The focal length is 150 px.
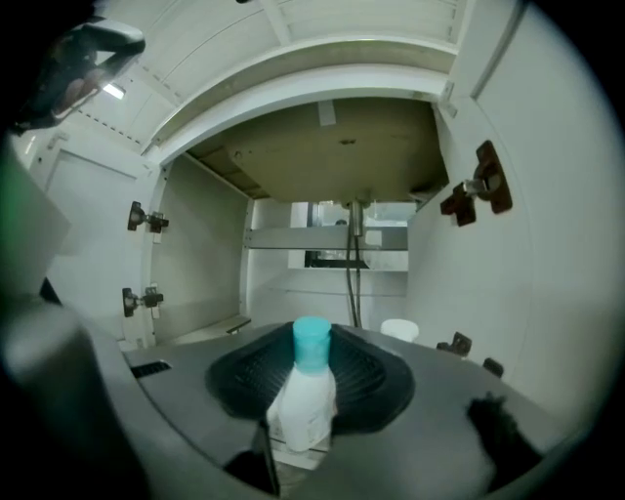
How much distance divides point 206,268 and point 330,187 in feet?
1.497

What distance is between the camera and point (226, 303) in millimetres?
502

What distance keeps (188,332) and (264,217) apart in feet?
1.750

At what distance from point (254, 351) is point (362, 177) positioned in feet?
1.125

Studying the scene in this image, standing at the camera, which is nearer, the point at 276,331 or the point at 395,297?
the point at 276,331

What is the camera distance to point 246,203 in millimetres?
602

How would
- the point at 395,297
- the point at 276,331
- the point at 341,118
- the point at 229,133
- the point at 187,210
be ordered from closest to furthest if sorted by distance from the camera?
the point at 276,331 → the point at 341,118 → the point at 229,133 → the point at 187,210 → the point at 395,297

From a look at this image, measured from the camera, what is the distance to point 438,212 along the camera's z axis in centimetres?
17.9

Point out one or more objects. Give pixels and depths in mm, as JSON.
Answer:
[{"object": "teal cap", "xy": [312, 344], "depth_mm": 94}, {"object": "pipe", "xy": [357, 280], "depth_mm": 460}]

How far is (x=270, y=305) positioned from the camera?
0.624 metres

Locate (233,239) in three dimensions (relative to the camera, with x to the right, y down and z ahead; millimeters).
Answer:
(-330, -48, 546)

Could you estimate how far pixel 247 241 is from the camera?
2.027ft

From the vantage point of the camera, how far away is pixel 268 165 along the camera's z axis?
0.901 feet

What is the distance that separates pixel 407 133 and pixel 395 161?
0.215 ft

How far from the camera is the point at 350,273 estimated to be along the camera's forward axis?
48.9 cm

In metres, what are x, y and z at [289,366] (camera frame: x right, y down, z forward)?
(-0.020, 0.088, 0.094)

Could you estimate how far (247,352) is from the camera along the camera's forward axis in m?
0.062

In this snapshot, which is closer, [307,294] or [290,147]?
[290,147]
